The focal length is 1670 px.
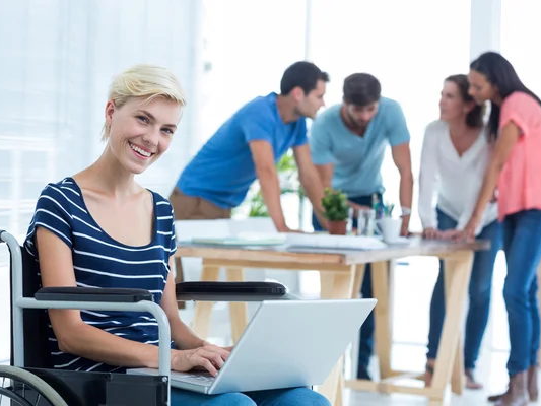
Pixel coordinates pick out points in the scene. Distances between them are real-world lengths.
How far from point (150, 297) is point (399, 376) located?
181 inches

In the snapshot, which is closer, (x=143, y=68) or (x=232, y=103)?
(x=143, y=68)

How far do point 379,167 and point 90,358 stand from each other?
480cm

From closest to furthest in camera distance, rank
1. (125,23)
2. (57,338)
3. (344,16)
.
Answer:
(57,338), (125,23), (344,16)

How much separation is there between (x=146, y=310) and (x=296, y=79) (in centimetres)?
397

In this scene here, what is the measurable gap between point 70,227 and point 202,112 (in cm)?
695

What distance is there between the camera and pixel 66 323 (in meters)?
2.98

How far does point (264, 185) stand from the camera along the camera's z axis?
6430 mm

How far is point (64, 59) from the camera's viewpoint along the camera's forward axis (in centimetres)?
735

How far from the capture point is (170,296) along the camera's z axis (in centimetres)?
345

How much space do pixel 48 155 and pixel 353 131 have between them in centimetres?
135

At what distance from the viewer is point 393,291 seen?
8.55m

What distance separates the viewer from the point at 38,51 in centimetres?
707

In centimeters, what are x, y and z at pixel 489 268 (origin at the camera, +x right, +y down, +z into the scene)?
(98, 29, 753)

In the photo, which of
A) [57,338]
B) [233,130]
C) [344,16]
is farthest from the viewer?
[344,16]

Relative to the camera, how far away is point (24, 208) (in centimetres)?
712

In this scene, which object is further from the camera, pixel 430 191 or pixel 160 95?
pixel 430 191

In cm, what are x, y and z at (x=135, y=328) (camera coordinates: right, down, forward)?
(-26, 24, 317)

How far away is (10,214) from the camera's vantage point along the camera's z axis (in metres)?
7.01

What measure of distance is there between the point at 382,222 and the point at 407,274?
4.86m

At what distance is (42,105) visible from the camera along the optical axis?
23.5 ft

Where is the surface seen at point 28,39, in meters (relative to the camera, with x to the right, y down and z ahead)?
(-1.01, -0.68, 6.96)

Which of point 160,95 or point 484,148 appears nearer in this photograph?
point 160,95
